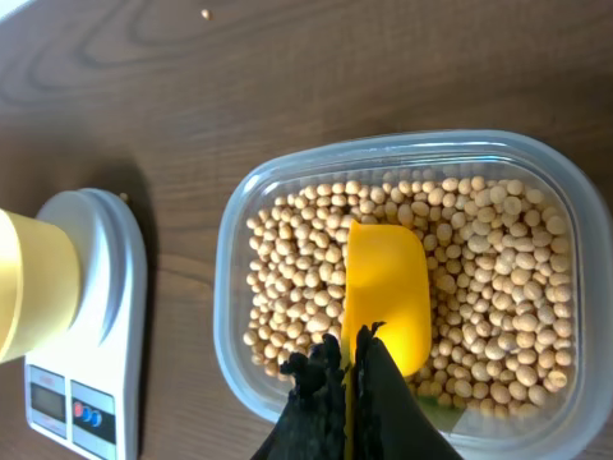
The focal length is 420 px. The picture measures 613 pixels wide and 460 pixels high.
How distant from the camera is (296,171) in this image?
0.622ft

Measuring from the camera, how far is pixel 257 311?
0.204m

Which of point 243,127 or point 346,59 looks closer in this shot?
point 346,59

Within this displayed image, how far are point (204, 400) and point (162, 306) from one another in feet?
0.270

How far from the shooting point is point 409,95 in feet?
0.766

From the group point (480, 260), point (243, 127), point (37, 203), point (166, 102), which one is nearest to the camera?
point (480, 260)

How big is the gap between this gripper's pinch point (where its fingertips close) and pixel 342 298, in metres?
0.092

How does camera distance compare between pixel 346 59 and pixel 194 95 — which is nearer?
pixel 346 59

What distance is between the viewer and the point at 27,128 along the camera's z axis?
0.509 meters

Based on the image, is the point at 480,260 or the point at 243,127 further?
the point at 243,127

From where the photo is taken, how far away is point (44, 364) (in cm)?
39.1

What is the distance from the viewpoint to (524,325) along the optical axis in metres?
0.143

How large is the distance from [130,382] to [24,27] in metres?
0.482

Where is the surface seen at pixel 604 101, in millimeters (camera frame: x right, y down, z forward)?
(136, -59, 177)

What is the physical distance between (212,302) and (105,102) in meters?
0.244

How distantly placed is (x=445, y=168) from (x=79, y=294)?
297 millimetres

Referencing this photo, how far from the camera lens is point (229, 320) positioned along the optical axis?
200 mm

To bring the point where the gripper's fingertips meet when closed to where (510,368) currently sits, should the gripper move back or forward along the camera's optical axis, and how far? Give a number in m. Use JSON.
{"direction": "forward", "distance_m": 0.053}

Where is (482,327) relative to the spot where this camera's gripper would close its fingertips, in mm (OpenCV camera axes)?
(62, 4, 63)

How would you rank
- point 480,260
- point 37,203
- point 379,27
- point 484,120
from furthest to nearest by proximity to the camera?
point 37,203 > point 379,27 > point 484,120 > point 480,260

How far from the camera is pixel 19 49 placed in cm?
54.6

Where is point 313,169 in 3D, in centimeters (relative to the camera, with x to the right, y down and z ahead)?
(0.4, -2.7, 18.5)

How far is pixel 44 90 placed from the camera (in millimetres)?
495

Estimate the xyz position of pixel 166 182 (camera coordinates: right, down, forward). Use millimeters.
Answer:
(-114, -40, 351)

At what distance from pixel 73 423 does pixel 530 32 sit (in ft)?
1.437

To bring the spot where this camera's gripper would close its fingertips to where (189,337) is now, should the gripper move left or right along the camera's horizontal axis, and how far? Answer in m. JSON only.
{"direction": "left", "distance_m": 0.093}

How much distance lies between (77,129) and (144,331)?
0.234 m
